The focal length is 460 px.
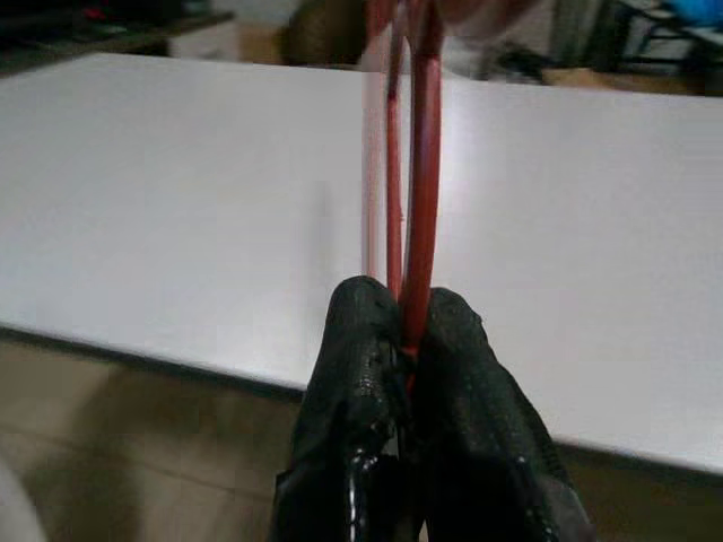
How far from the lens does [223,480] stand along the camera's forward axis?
869 mm

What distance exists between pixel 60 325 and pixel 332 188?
21.7 centimetres

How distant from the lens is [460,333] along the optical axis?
7.4cm

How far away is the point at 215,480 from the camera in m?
0.869

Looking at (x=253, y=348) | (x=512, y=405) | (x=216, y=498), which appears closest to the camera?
(x=512, y=405)

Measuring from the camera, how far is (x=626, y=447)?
19.0 centimetres

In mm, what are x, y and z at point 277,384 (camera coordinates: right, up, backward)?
(-39, -53, -215)

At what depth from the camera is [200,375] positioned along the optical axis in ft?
0.745

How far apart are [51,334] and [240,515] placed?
2.317 feet

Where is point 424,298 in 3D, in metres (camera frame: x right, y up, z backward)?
(0.010, -0.005, -0.077)

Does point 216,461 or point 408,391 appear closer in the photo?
point 408,391

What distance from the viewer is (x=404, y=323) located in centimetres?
7.7

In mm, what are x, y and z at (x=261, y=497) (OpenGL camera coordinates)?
(-183, -415, -844)

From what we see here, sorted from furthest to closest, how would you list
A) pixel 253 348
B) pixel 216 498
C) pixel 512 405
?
pixel 216 498, pixel 253 348, pixel 512 405

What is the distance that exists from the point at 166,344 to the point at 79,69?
2.724ft

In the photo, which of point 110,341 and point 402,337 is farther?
point 110,341

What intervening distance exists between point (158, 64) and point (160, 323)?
2.585 ft

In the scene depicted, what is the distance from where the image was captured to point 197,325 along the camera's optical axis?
0.246 m

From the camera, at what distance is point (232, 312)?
256 mm

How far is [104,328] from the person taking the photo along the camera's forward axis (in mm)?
243

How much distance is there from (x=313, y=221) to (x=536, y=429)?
0.286m

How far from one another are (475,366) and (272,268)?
0.769 feet

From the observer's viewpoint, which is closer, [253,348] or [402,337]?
[402,337]
